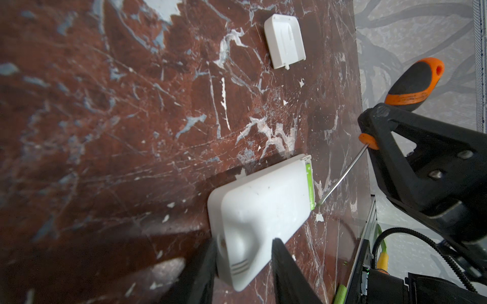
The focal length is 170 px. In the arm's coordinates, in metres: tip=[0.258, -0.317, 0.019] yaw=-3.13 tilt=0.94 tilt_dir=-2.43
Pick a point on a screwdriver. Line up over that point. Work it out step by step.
Screwdriver: at (410, 91)
Where the gripper would land: (241, 250)
Gap right in the picture ≈ 0.122 m
Gap up in the picture ≈ 0.101 m
Picture right, in the arm's axes = (cos(yaw), sin(yaw)) = (cos(-3.13), sin(-3.13)) = (-1.000, -0.012)
Picture up, in the arm's axes = (-sin(yaw), cos(yaw)) = (0.012, -1.000)
Move = gap right * picture right + gap up * picture up = 0.122 * (-1.000, -0.012) + 0.101 * (0.012, -1.000) = (-0.121, -0.102) m
Goal = tip + move = (0.258, -0.317) + (-0.121, -0.102) = (0.137, -0.419) m
Distance to move = sqrt((-0.121)^2 + (-0.102)^2) = 0.158 m
Lined up before moving (within 0.02 m)? 0.158 >= 0.02, so no
